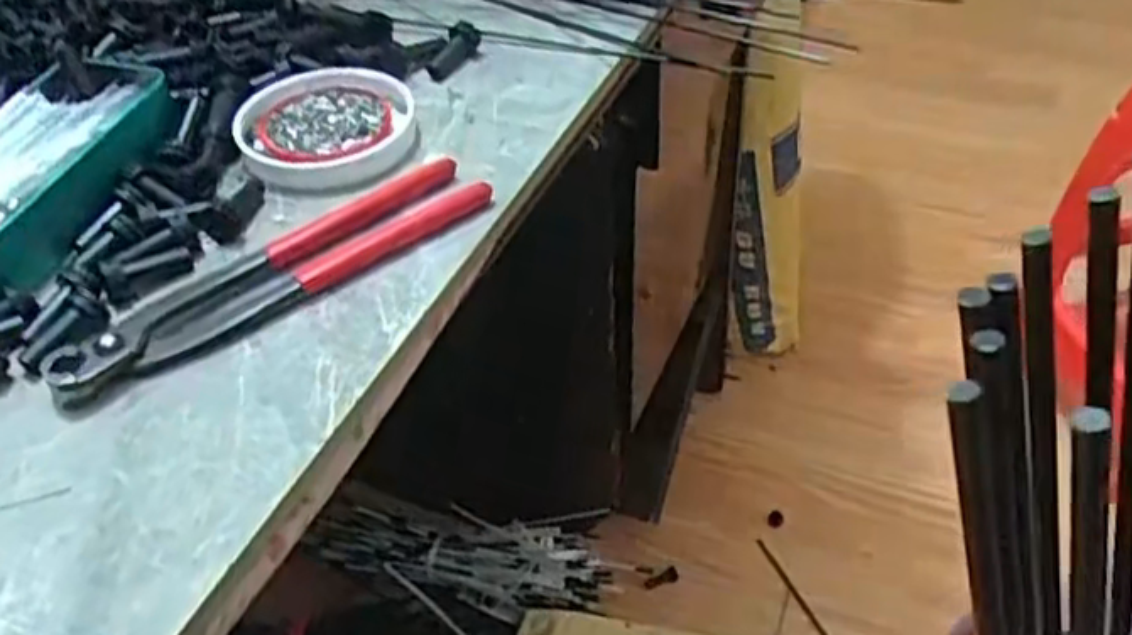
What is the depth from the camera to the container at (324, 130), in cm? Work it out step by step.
Edges: (233, 141), (415, 114)
Real size across the view ≈ 9.3 cm
Size in pixels = √((415 − 233)² + (141 − 114)²) = 184 px
Focal length ≈ 1020 px
Distance = focal length × real size / size in pixels = 1020 × 9.3 / 184 = 51.6 cm
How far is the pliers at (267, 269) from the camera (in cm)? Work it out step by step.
Edges: (53, 390), (472, 181)
Real size across the view ≈ 20.0 cm
Size in pixels = √((472 − 53)² + (390 − 181)²) = 468 px
Distance = focal length × real size / size in pixels = 1020 × 20.0 / 468 = 43.6 cm
